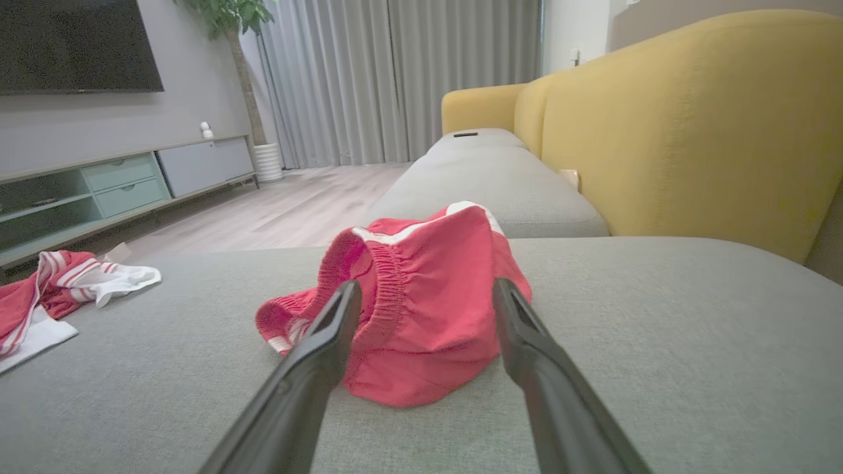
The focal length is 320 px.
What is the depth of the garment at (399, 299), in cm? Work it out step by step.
True size ≈ 14.6 cm
Endpoints: (338, 235), (472, 377)
Size in the image = √((472 - 338)² + (377 - 235)²) = 195 px
Distance = focal length · true size / size in the image = 320 · 14.6 / 195 = 24.0 cm
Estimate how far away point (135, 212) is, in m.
1.927
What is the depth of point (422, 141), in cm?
380.2
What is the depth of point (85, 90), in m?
1.888
